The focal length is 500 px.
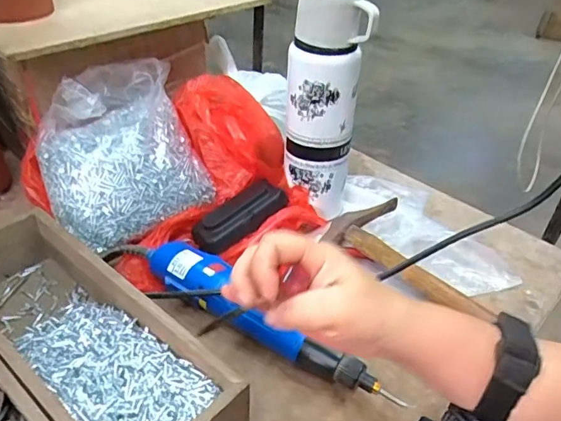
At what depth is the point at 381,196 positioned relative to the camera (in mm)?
623

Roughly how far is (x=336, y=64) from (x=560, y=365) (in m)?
0.32

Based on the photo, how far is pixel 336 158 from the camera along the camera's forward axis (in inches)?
21.61

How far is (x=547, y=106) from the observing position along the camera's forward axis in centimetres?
207.3

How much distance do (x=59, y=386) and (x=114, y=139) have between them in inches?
9.69

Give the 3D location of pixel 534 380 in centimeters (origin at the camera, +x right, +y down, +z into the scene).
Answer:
(15.5, 10.4, 30.4)

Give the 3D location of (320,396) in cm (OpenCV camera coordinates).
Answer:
(3.3, 15.4, 41.8)

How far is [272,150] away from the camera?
580mm

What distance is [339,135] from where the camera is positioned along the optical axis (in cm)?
52.8

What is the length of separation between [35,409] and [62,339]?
0.09 m

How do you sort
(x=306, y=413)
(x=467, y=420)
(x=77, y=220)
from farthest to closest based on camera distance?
(x=77, y=220) → (x=306, y=413) → (x=467, y=420)

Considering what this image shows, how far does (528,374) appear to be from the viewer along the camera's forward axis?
0.30 metres

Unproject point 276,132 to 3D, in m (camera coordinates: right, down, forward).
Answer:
(-0.005, -0.093, 0.597)

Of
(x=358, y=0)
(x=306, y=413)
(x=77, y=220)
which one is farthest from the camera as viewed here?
(x=77, y=220)

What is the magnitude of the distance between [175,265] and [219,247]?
0.235 feet

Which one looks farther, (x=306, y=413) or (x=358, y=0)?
(x=358, y=0)

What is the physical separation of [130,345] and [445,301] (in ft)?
0.95

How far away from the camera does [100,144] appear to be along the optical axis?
51.1 cm

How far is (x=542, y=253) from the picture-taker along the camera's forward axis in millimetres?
577

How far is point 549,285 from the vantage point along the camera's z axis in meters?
0.54

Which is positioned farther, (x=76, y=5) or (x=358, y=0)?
(x=76, y=5)

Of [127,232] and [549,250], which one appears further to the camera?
[549,250]
